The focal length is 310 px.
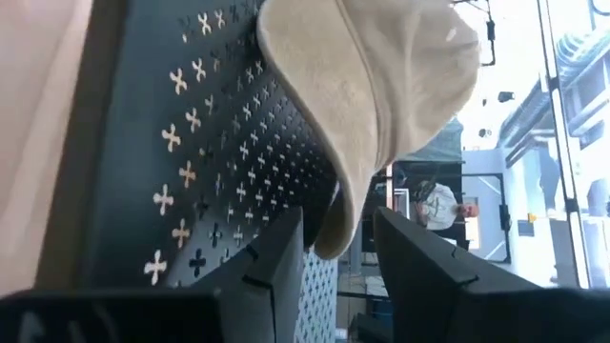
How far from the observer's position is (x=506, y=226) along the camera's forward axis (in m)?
3.376

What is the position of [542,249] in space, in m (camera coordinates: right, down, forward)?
(2.588, 0.859, 3.305)

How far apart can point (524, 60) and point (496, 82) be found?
31.8 cm

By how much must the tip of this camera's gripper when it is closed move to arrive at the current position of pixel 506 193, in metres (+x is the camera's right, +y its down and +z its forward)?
(2.230, 0.244, 3.273)

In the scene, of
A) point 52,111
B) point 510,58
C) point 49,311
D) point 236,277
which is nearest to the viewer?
point 49,311

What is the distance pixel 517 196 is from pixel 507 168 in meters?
0.329

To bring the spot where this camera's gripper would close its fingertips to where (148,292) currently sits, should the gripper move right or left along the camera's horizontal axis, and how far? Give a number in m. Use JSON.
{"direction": "left", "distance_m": 0.028}

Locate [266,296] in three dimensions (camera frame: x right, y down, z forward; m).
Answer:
(-0.008, 0.025, 0.060)

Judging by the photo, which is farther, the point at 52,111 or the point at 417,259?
the point at 52,111

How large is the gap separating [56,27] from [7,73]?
0.047 meters

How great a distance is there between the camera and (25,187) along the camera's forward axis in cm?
18.1

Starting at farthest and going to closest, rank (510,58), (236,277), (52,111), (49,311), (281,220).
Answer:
(510,58)
(52,111)
(281,220)
(236,277)
(49,311)

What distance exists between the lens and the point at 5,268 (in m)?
0.171

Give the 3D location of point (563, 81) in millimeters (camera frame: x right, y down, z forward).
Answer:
(2599, -889, 3051)

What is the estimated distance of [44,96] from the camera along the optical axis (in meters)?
0.192

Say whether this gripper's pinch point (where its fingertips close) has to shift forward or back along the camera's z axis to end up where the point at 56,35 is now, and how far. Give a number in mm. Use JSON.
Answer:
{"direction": "forward", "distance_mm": 90}

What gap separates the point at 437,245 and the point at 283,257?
0.120ft

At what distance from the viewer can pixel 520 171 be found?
3.354 m

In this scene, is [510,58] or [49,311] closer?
[49,311]

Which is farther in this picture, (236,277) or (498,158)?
(498,158)

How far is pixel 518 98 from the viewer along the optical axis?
3.231m

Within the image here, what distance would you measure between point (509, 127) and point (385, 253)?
394.2 centimetres

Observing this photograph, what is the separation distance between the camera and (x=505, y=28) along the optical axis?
10.135 ft

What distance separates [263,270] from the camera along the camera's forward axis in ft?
0.205

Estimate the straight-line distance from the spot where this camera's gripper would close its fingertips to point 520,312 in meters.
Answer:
0.071

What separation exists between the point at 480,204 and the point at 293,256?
391.5 cm

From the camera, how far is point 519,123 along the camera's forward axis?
10.745ft
